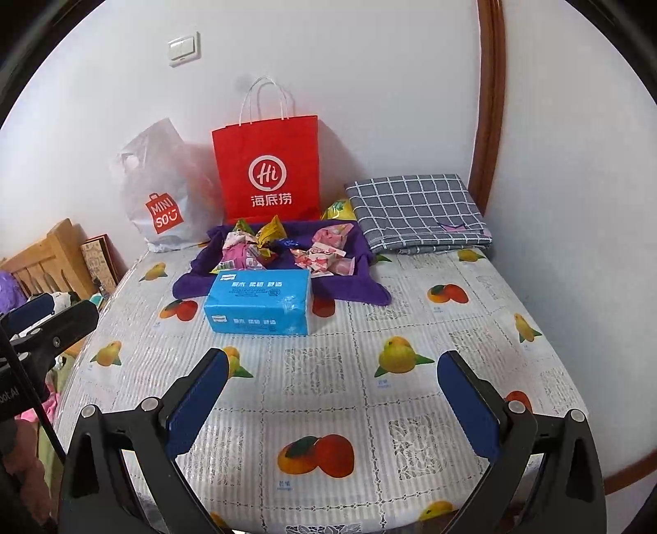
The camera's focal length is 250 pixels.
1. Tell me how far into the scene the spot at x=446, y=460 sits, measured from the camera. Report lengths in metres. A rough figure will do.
Somewhere near 0.21 m.
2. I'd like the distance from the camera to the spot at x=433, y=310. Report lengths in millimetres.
Roughly 395 mm from the viewpoint.
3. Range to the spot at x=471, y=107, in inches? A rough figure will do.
20 in or so.
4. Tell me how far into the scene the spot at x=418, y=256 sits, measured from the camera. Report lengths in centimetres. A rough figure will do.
52 cm.
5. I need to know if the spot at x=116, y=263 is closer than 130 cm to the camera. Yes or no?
yes
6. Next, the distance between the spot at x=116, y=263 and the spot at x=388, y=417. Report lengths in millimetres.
~1042 mm
